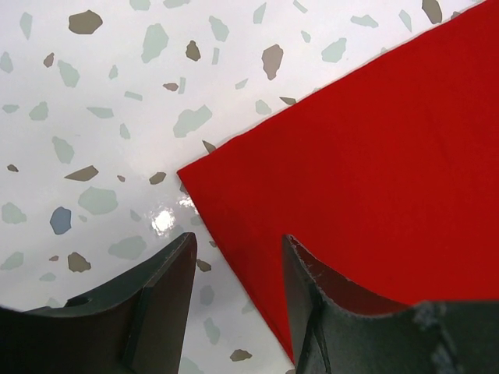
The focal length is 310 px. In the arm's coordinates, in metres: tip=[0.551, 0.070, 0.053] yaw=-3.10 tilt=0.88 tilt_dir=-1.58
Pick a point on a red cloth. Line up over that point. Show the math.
Red cloth: pixel (376, 169)
Going straight down, the gripper lands at: (236, 231)
Offset right in the image ≈ 0.090 m
Offset up in the image ≈ 0.039 m
Image right, in the arm's axes = (cos(yaw), sin(yaw)) = (cos(-3.10), sin(-3.10)) = (-0.999, -0.042)
Image up, in the arm's axes = (-sin(yaw), cos(yaw)) = (0.042, -0.999)
Move = offset right * image right + offset up * image up = 0.090 * (-0.999, -0.042) + 0.039 * (0.042, -0.999) = (-0.088, -0.043) m
Target = tip + move = (0.551, 0.070) + (-0.088, -0.043) = (0.463, 0.027) m
Length of the move = sqrt((-0.088)^2 + (-0.043)^2) = 0.098 m
Lined up already (within 0.02 m)? 0.098 >= 0.02, so no
